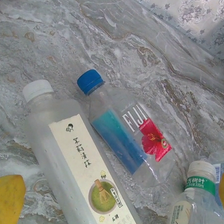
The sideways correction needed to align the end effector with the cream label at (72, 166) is 0.04m left.
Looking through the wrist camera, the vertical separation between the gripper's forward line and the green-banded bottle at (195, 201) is 0.14m down.
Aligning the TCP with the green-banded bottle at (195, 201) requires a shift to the right.
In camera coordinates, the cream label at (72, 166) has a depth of 0.17m.
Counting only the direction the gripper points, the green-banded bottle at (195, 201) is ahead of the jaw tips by 0.11m.
